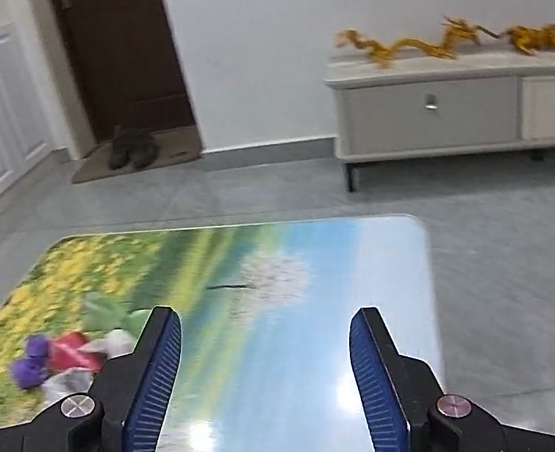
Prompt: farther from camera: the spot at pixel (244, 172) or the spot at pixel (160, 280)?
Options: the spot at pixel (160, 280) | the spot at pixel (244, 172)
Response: the spot at pixel (244, 172)

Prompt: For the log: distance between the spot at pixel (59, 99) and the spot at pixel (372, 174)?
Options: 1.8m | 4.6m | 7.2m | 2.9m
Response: 1.8m

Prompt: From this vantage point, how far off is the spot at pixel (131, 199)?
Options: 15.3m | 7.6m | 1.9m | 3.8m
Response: 1.9m

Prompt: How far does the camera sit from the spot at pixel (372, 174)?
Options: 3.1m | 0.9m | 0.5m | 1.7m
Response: 1.7m

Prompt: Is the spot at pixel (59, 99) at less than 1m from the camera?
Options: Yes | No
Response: No

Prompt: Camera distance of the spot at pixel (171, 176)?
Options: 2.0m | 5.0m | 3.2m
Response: 2.0m

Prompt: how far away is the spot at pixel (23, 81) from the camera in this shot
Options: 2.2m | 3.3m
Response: 2.2m

